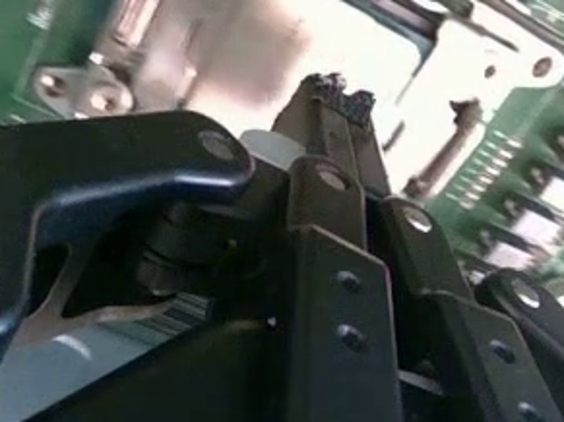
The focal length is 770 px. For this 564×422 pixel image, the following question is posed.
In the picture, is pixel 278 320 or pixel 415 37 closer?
pixel 278 320

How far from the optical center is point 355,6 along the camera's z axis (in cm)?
15.6

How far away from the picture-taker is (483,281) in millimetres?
121

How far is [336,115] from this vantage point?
14.8cm

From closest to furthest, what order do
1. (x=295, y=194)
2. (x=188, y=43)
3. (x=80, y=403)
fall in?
(x=80, y=403) < (x=295, y=194) < (x=188, y=43)

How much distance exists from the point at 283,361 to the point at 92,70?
0.105 metres

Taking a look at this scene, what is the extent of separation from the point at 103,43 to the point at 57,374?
0.285ft

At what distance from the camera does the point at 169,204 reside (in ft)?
0.344

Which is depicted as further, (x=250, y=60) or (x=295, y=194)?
(x=250, y=60)

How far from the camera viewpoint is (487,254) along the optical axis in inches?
7.55

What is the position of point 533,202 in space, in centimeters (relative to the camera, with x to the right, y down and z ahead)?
(6.0, -0.2, 18.5)

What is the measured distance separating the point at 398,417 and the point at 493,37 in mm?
109

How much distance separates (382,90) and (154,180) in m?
0.078

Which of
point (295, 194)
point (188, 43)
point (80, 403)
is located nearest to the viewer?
point (80, 403)

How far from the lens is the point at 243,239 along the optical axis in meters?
0.112

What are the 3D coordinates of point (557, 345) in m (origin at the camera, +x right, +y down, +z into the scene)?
(0.039, 0.019, 0.111)

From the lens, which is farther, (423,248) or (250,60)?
(250,60)

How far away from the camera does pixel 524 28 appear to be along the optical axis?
0.164 meters

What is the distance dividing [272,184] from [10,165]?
0.044 m

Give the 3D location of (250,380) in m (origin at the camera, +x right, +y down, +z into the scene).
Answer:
(-0.003, 0.018, 0.082)

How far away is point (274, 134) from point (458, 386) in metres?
0.063

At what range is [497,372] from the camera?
90 mm

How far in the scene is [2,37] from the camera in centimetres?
16.6
